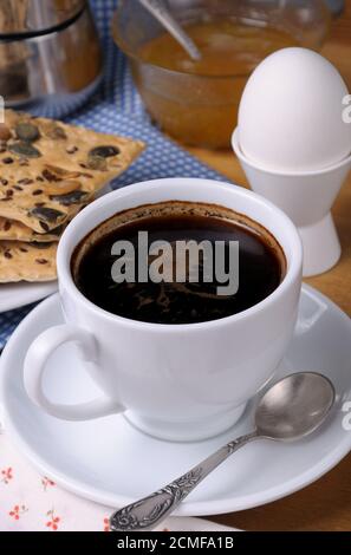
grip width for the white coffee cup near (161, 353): 9cm.
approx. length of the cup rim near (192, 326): 9cm.
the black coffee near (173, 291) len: 8cm.
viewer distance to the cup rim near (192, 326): 45cm.
